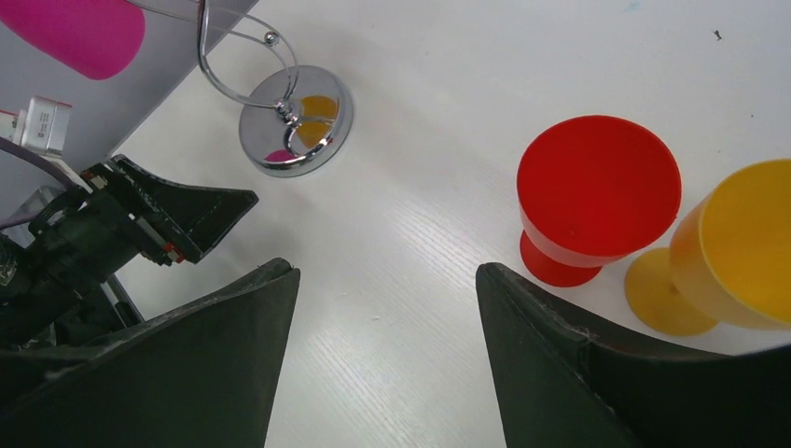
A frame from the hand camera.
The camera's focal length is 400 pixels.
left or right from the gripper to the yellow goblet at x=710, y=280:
Right.
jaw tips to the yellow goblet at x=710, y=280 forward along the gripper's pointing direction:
1 inch.
